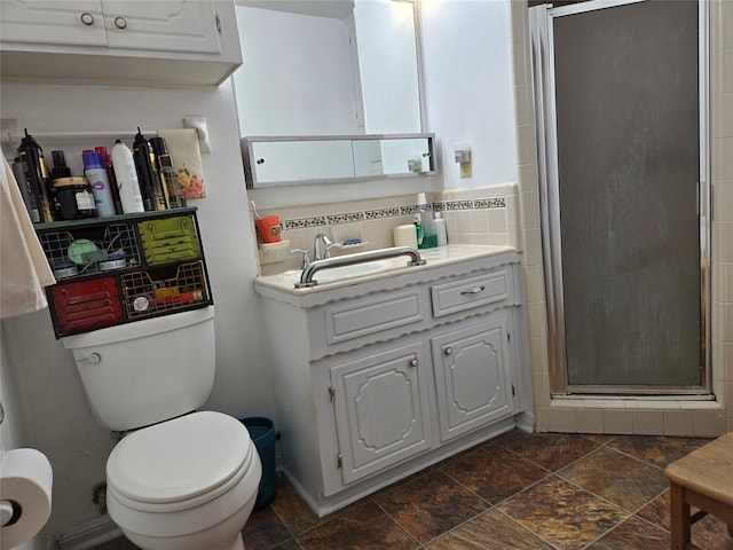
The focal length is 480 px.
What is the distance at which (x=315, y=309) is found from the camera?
154cm

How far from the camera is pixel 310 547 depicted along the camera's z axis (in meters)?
1.53

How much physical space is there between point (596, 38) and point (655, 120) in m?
0.40

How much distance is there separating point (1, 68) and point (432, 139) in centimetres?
164

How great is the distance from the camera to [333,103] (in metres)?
2.14

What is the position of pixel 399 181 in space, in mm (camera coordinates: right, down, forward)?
(155, -444, 2277)

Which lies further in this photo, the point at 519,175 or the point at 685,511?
the point at 519,175

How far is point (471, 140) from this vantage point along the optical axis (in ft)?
7.01

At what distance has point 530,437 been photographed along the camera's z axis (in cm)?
204

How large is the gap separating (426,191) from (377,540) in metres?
1.53

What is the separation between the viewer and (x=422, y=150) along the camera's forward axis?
7.54ft

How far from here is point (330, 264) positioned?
1.53 metres

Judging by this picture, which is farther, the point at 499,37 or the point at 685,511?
the point at 499,37

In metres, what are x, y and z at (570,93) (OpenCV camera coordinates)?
(0.83, -0.74, 1.95)

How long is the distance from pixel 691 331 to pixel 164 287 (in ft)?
6.65

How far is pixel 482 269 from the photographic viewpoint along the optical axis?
1.90m

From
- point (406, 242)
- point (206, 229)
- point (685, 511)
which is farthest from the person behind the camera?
point (406, 242)

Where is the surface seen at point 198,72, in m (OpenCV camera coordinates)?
(-0.56, -0.67, 1.58)

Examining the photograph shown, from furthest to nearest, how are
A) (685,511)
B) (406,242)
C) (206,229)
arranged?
(406,242)
(206,229)
(685,511)

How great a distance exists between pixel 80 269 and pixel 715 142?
85.7 inches

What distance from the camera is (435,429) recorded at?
185 cm

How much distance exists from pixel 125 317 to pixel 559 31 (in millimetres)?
1914

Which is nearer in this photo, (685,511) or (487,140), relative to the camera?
(685,511)
